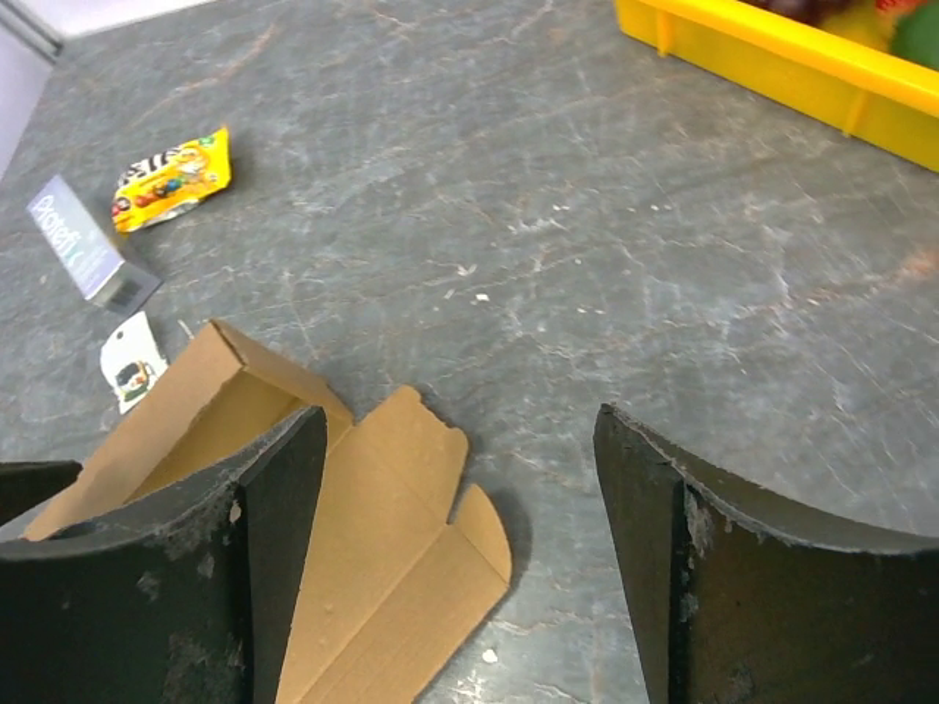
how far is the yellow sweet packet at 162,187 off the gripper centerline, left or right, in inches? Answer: left by 9.9 inches
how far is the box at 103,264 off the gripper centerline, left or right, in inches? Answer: left by 11.2 inches
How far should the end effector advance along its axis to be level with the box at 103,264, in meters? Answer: approx. 0.265 meters
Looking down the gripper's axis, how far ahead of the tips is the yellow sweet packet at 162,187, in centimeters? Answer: approx. 33.5 centimeters
